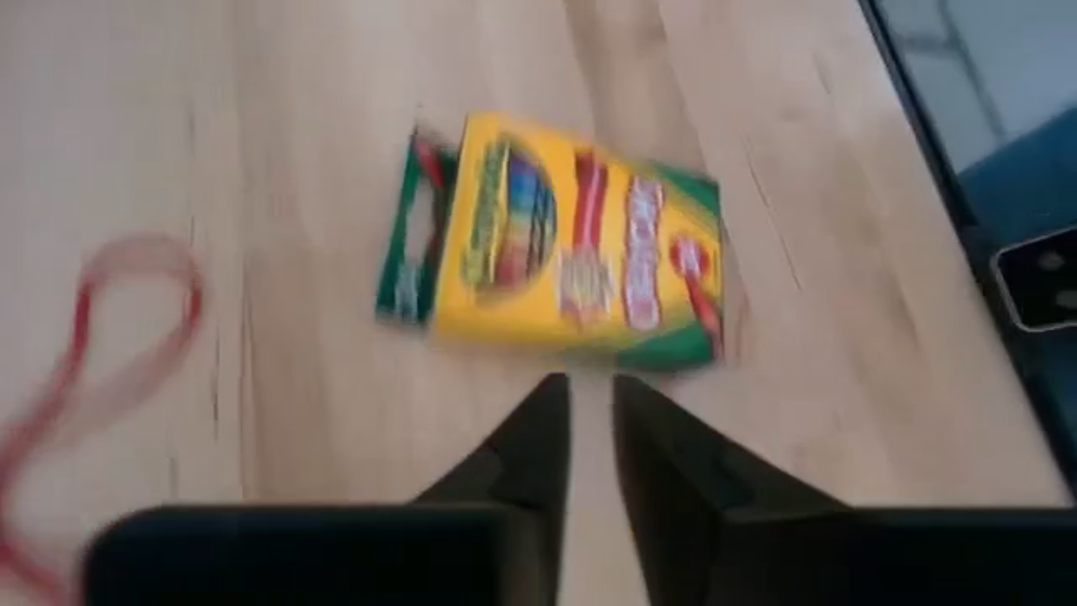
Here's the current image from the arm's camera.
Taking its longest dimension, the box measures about 0.114 meters.
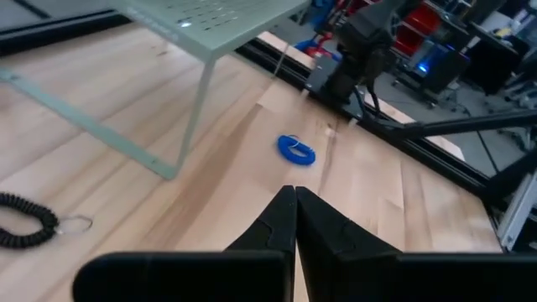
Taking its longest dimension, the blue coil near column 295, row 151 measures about 0.059 meters.
